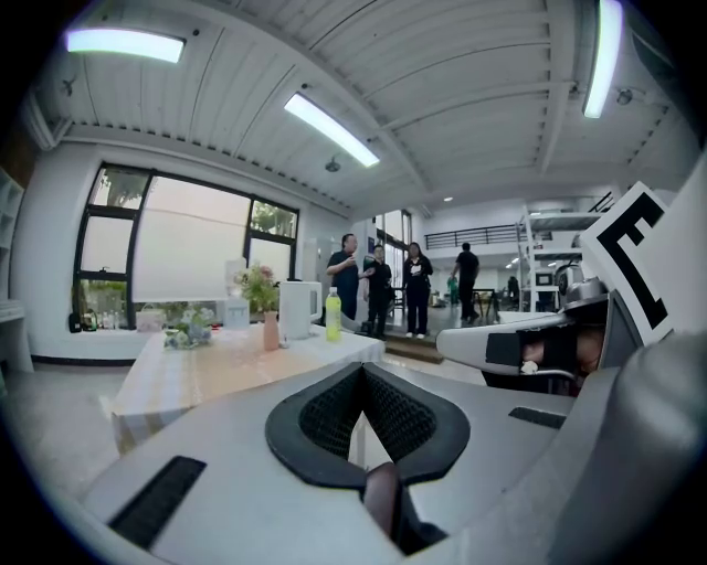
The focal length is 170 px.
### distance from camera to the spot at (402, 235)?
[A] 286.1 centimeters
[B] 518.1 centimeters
B

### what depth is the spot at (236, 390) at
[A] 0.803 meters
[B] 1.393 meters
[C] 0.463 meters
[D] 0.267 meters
D

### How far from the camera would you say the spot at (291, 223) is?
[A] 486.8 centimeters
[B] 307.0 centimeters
B

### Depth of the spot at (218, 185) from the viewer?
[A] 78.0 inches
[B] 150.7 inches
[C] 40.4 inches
A

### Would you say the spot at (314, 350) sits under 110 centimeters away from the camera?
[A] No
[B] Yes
B

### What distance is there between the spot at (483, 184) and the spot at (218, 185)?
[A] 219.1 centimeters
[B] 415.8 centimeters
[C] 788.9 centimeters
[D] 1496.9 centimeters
B

